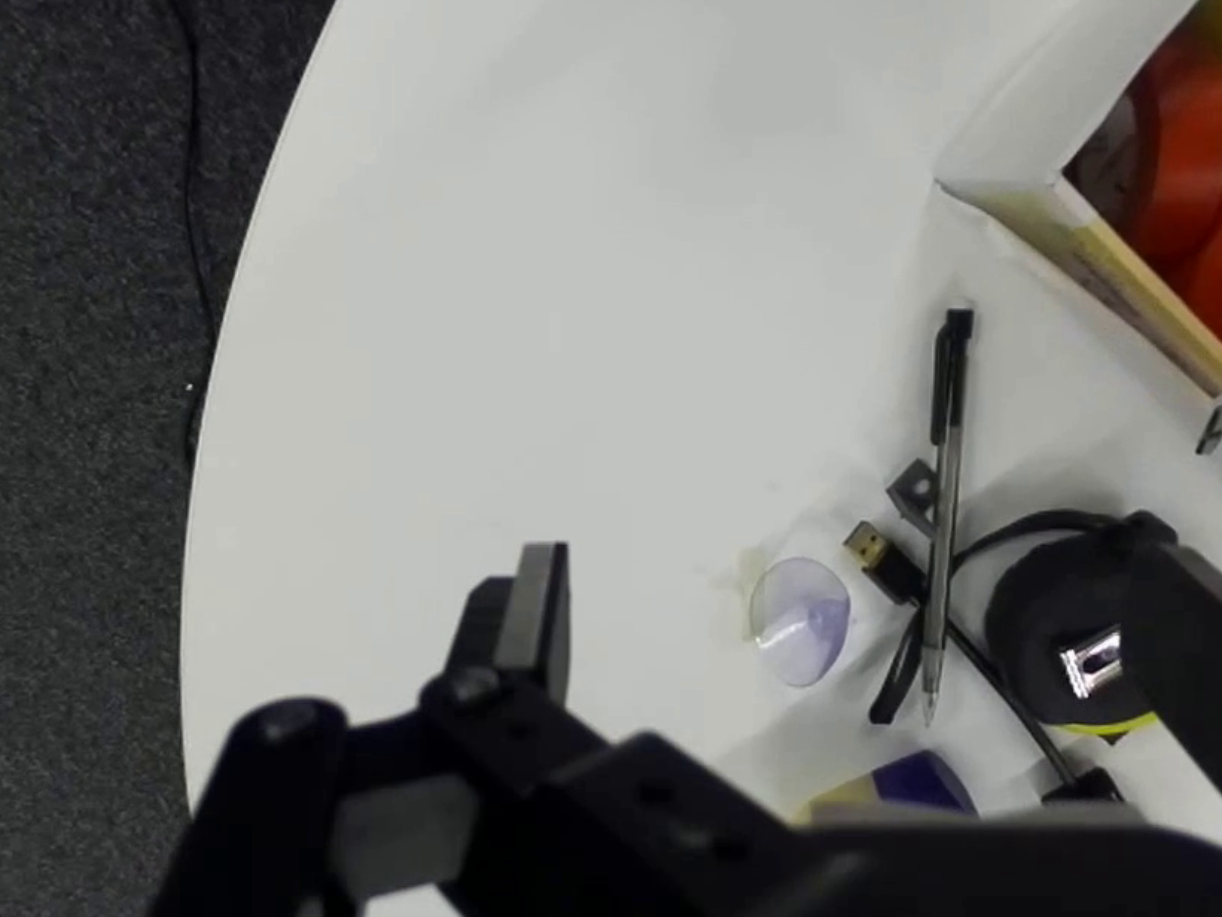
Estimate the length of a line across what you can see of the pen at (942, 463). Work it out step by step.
Physical size ≈ 13.6 cm
Edges: (923, 692), (956, 308)
Size in the image = sqrt((956 - 923)^2 + (692 - 308)^2) = 385 px
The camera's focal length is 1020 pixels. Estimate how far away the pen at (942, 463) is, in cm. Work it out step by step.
Depth = focal length * physical size / size in the image = 1020 * 13.6 / 385 = 36.0 cm
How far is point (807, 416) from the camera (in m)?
0.356
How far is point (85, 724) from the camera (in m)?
1.241
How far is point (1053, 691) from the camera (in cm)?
34.7
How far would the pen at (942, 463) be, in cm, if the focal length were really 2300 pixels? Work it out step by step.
Depth = focal length * physical size / size in the image = 2300 * 13.6 / 385 = 81.2 cm
